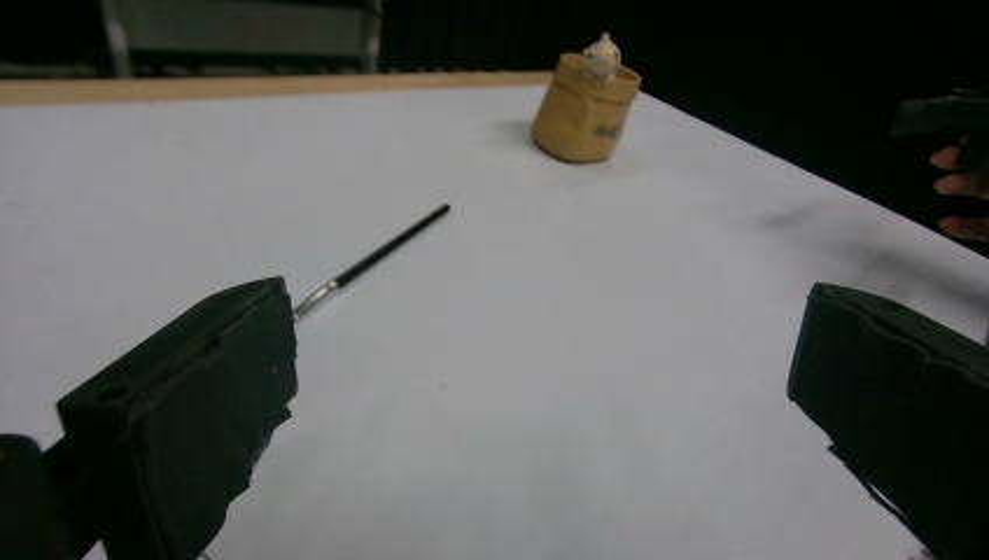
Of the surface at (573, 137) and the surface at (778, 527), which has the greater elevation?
the surface at (573, 137)
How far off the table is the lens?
around 0.172 meters
